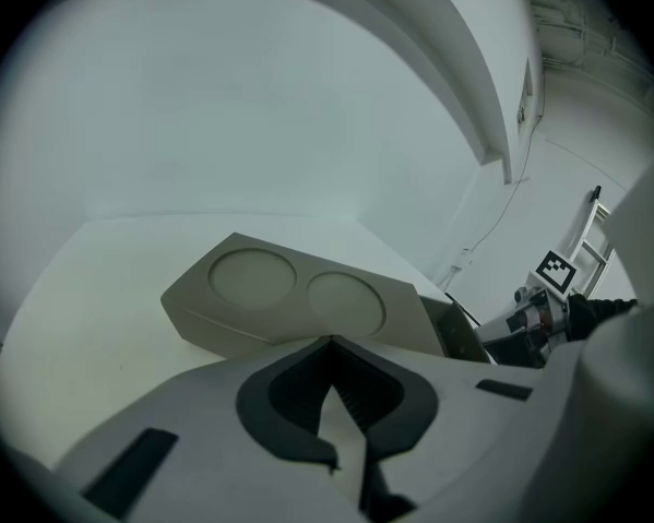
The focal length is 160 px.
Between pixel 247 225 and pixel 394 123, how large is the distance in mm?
538

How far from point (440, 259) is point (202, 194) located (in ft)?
5.459

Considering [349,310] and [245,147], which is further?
[245,147]

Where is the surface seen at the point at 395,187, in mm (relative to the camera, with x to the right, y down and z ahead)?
(271, -293, 585)

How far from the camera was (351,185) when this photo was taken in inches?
19.33

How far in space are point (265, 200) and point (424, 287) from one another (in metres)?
0.466

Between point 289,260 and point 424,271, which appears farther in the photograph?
point 424,271

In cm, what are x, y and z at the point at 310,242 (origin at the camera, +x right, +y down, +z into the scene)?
(-3.8, -4.3, 37.9)

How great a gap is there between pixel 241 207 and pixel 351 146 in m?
0.344

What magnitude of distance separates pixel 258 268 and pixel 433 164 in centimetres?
84.0

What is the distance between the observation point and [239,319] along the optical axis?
11.1cm

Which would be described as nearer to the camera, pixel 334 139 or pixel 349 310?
pixel 349 310

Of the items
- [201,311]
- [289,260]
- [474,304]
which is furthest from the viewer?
[474,304]

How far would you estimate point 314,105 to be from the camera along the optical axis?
0.299m

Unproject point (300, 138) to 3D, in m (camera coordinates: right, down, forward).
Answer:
(-0.065, -0.299, 0.340)

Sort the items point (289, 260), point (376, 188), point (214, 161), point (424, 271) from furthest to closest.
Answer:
1. point (424, 271)
2. point (376, 188)
3. point (214, 161)
4. point (289, 260)

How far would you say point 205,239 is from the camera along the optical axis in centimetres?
28.1

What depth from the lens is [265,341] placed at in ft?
0.352

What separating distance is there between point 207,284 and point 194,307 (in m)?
0.022

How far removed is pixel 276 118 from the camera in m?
0.289

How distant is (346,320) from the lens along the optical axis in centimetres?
13.2

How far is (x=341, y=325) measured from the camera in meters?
0.127

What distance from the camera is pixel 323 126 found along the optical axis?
1.121ft
